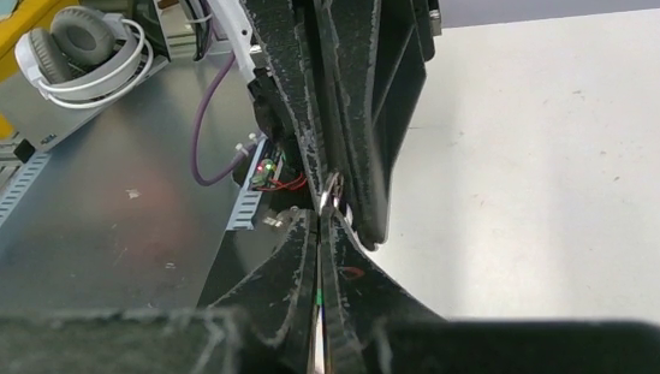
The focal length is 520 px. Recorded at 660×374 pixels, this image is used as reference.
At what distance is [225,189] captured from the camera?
24.48 inches

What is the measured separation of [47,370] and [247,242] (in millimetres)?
532

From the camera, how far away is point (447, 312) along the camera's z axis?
45.3cm

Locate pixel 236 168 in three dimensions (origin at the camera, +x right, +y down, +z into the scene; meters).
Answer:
(-0.116, -0.023, 0.641)

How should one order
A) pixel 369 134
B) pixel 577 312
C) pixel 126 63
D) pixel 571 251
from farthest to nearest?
pixel 126 63 → pixel 571 251 → pixel 577 312 → pixel 369 134

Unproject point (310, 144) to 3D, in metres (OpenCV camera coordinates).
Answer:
(-0.006, -0.012, 0.151)

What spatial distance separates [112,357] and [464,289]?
0.458 m

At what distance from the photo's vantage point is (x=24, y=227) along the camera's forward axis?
25.89 inches

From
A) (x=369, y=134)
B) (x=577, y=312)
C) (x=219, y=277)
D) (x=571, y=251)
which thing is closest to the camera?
(x=369, y=134)

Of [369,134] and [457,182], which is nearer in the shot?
[369,134]

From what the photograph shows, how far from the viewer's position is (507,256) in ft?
1.557

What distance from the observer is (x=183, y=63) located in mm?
841

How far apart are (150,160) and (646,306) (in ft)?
1.891

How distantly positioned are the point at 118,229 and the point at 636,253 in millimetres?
542

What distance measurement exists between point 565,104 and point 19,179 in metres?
0.728

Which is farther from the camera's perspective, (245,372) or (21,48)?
(21,48)

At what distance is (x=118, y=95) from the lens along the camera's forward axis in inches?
30.43

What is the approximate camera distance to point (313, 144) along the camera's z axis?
150mm

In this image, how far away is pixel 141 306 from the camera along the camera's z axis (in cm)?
53.4

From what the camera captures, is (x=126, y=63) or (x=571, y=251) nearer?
(x=571, y=251)

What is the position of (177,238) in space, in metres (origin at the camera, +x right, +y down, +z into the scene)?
(-0.172, 0.057, 0.585)

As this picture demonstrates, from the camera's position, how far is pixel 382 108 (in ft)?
0.491

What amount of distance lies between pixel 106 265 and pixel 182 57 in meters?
0.407
